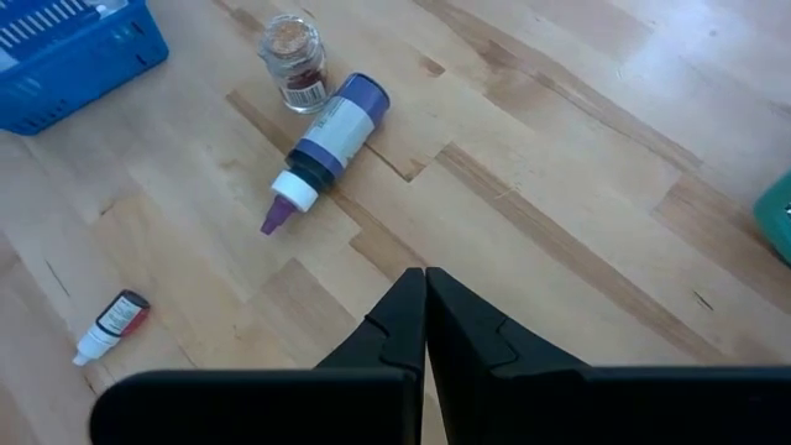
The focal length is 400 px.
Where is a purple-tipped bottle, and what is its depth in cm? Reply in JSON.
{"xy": [323, 153], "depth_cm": 24.9}
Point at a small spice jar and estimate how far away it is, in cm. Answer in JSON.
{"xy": [289, 48], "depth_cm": 24.7}
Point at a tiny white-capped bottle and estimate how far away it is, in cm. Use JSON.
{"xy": [121, 315], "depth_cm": 23.9}
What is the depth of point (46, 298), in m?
0.265
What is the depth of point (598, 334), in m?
0.233
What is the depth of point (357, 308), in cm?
24.8
